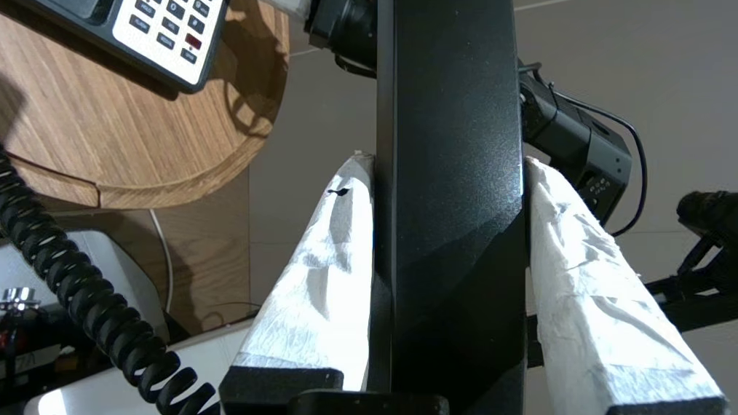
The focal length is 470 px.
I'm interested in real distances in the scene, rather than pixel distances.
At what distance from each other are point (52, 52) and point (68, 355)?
52.4cm

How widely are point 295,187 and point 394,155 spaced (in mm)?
1217

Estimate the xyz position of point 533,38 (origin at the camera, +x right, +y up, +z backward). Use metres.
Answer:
(0.368, 0.378, -1.022)

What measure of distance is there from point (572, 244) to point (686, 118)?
39.57 inches

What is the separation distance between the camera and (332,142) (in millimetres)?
1250

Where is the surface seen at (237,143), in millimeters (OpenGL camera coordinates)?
(-130, 66, -488)

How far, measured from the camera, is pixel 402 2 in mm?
104

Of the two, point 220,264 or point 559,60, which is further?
point 220,264

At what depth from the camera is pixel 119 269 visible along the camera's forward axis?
751 mm

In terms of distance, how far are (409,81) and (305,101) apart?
1.24 metres

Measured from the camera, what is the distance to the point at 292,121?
4.310 feet

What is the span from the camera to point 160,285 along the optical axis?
112.5cm

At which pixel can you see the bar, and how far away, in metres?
(447, 35), 0.104 metres

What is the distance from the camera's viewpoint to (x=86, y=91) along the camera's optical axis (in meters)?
0.35

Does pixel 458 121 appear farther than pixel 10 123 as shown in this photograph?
No

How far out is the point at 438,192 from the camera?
0.10 metres

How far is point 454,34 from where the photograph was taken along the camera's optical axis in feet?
0.34
